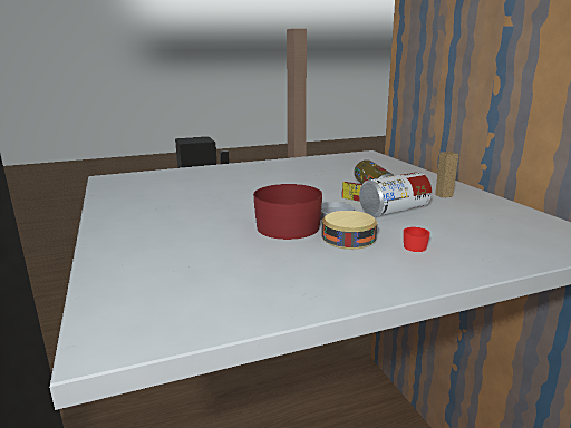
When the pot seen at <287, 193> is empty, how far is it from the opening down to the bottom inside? approximately 5.3 cm
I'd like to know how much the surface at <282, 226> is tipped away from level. approximately 86 degrees
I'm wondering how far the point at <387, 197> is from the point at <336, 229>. approximately 15.4 cm
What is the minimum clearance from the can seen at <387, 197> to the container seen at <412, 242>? approximately 9.4 cm
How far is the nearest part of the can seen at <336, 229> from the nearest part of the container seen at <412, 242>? approximately 3.9 cm
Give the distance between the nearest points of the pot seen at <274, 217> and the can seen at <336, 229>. approximately 1.2 cm
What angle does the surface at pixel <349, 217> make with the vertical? approximately 90 degrees
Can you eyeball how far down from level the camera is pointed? approximately 20 degrees
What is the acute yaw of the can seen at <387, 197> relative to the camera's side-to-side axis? approximately 29 degrees
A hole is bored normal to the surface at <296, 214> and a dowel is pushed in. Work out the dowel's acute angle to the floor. approximately 3 degrees
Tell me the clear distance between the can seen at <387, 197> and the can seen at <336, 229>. approximately 5.8 cm
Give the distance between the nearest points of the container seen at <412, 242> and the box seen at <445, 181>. approximately 24.8 cm
